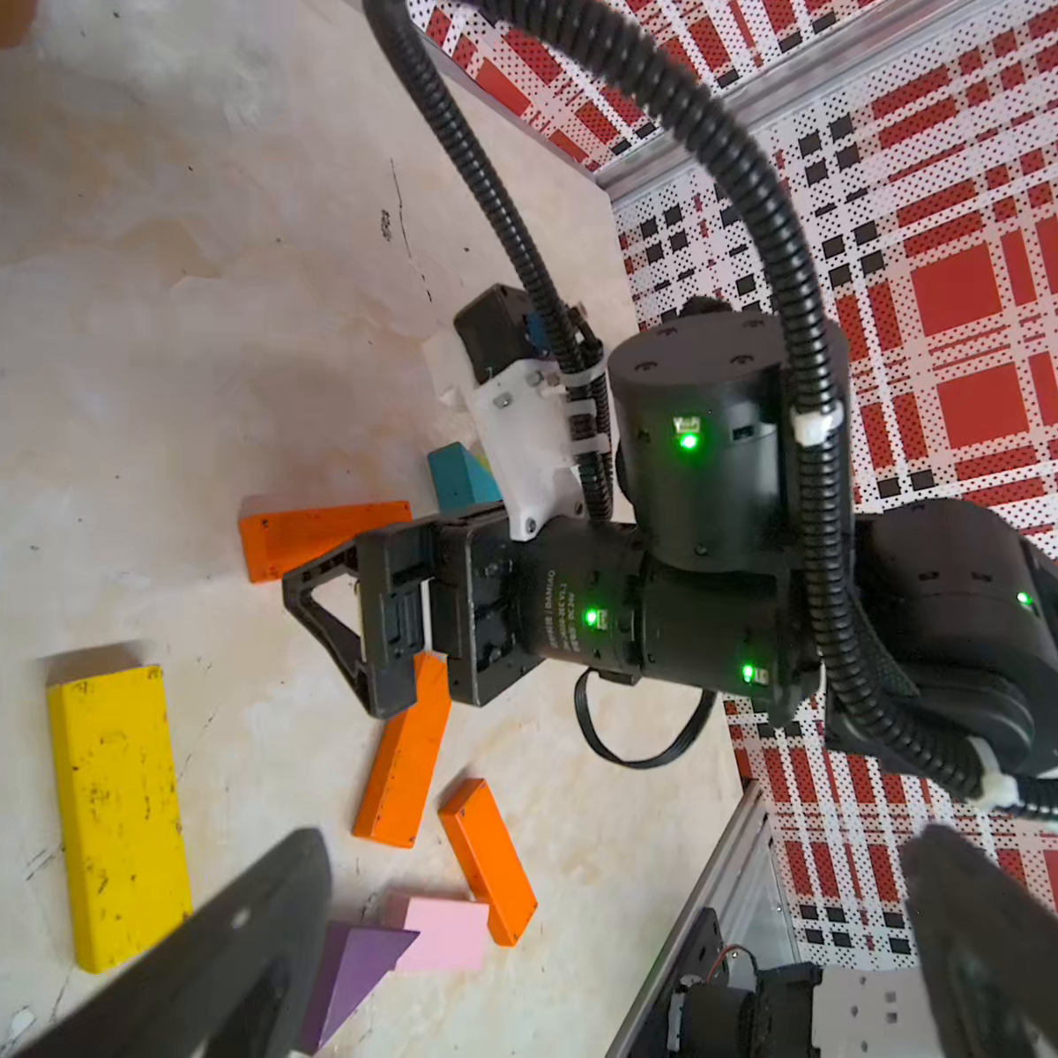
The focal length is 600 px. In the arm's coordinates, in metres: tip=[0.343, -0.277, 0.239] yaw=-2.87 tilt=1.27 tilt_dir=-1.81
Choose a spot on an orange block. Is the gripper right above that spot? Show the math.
Orange block: pixel (475, 828)
Where the gripper would land: (71, 874)
Error right in the image ≈ 0.181 m
Error up in the image ≈ 0.023 m
Image right, in the arm's axes = (cos(yaw), sin(yaw)) = (cos(-2.87), sin(-2.87)) = (-0.963, -0.268)
Image up, in the arm's axes = (-sin(yaw), cos(yaw)) = (0.268, -0.963)
Move = error right × image right + error up × image up = 0.181 × (-0.963, -0.268) + 0.023 × (0.268, -0.963) = (-0.168, -0.071) m
Target = tip + move = (0.343, -0.277) + (-0.168, -0.071) = (0.175, -0.348) m
Length of the move = √((-0.168)² + (-0.071)²) = 0.182 m
Lined up (within 0.02 m)? 0.182 ≥ 0.02, so no
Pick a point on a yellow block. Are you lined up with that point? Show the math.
Yellow block: pixel (128, 879)
Where the gripper would land: (71, 874)
Error right in the image ≈ 0.014 m
Error up in the image ≈ -0.002 m
Image right, in the arm's axes = (cos(yaw), sin(yaw)) = (cos(-2.87), sin(-2.87)) = (-0.963, -0.268)
Image up, in the arm's axes = (-sin(yaw), cos(yaw)) = (0.268, -0.963)
Move = error right × image right + error up × image up = 0.014 × (-0.963, -0.268) + (-0.002) × (0.268, -0.963) = (-0.014, -0.002) m
Target = tip + move = (0.343, -0.277) + (-0.014, -0.002) = (0.329, -0.279) m
Length of the move = √((-0.014)² + (-0.002)²) = 0.014 m
Lined up (within 0.02 m)? 0.014 < 0.02, so yes
